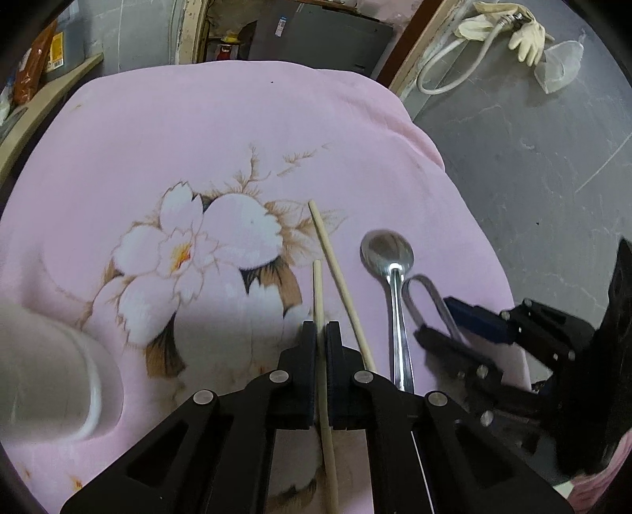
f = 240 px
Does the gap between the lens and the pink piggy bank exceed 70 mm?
I can't spot any pink piggy bank.
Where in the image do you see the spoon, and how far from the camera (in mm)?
x=389, y=253, 155 mm
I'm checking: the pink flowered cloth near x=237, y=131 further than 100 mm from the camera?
Yes.
